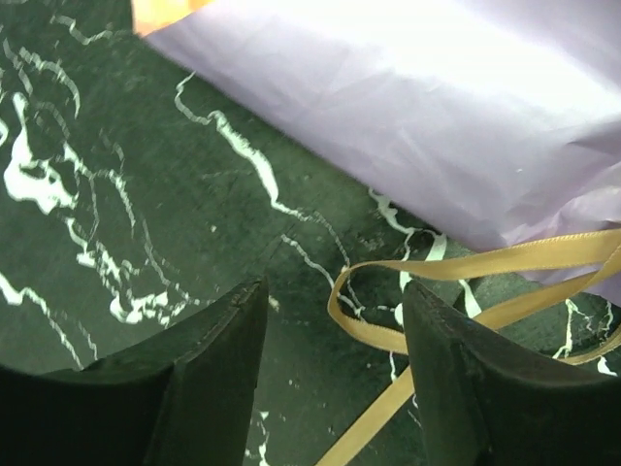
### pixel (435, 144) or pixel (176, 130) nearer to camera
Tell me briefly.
The nearer to the camera, of pixel (435, 144) and pixel (176, 130), is pixel (435, 144).

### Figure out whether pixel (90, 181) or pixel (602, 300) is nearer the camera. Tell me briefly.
Out of pixel (602, 300) and pixel (90, 181), closest to the camera is pixel (602, 300).

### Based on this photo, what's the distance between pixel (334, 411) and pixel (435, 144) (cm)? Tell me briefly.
Taking depth into account, pixel (334, 411) and pixel (435, 144) are 13.8 centimetres apart.

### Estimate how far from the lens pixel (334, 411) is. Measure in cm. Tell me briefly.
The camera sees pixel (334, 411) at a depth of 19.8 centimetres.

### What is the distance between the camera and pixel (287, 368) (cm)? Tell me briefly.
Measured from the camera, pixel (287, 368) is 20.0 centimetres away.

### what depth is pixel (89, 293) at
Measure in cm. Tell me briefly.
Relative to the camera, pixel (89, 293) sits at a depth of 21.5 centimetres.

